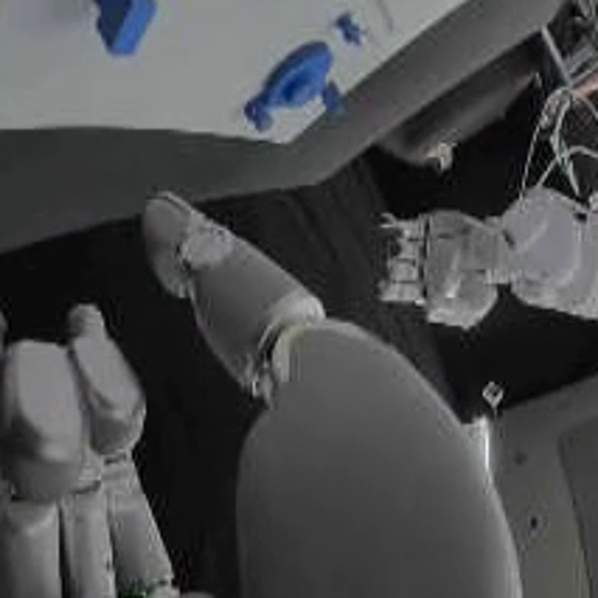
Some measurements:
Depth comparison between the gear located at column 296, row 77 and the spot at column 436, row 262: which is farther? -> the spot at column 436, row 262
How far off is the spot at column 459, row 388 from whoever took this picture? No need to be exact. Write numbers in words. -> one hundred thirty-five inches
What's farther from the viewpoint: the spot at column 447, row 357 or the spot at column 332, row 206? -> the spot at column 447, row 357
